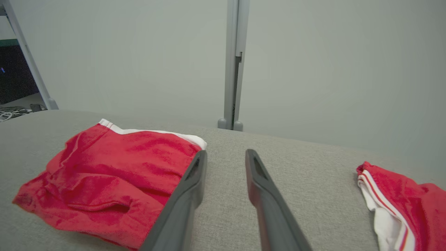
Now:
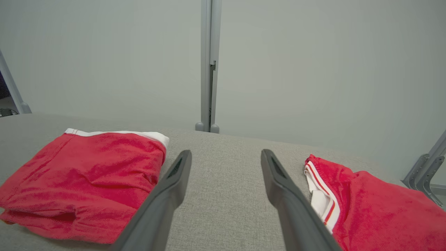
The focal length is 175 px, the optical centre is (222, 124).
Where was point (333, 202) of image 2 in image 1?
[405, 225]
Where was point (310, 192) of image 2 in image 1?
[371, 210]
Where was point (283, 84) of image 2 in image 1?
[316, 77]
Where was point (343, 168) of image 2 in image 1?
[406, 180]
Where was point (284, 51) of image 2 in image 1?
[319, 39]
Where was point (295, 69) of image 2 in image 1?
[332, 60]
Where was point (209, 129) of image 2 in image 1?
[232, 126]
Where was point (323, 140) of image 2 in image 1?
[360, 140]
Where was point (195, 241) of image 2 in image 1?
out of view
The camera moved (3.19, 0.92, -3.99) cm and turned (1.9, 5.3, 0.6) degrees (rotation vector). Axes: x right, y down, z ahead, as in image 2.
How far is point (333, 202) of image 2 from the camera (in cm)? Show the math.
Same point in image 1: (405, 225)
Lens distortion: too large to triangulate
Estimated depth ≈ 22.9 cm
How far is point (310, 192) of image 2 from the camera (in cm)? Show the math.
Same point in image 1: (371, 210)
Lens distortion: too large to triangulate
Estimated depth ≈ 26.6 cm
